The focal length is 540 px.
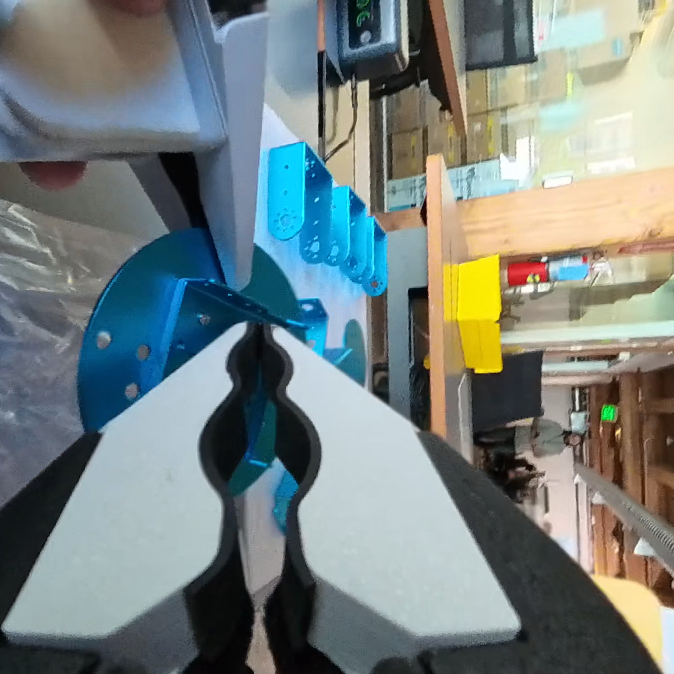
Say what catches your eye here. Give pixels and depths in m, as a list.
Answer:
- metallic blue disc [112, 357]: 0.122 m

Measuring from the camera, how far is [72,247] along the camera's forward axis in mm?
195

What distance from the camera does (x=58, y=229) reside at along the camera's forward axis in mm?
189

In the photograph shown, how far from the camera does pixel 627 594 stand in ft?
3.546

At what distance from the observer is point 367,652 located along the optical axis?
65mm

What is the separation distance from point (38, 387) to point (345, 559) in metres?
0.147

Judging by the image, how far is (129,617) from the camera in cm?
5.9

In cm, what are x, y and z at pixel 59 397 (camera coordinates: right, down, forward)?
(-10.2, 2.3, 18.1)

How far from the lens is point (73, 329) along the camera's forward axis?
0.190m

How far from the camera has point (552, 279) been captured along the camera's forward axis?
8.449 ft

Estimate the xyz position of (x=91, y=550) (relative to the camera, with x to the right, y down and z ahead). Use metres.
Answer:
(-0.034, 0.030, 0.067)

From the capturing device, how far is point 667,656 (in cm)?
104.8
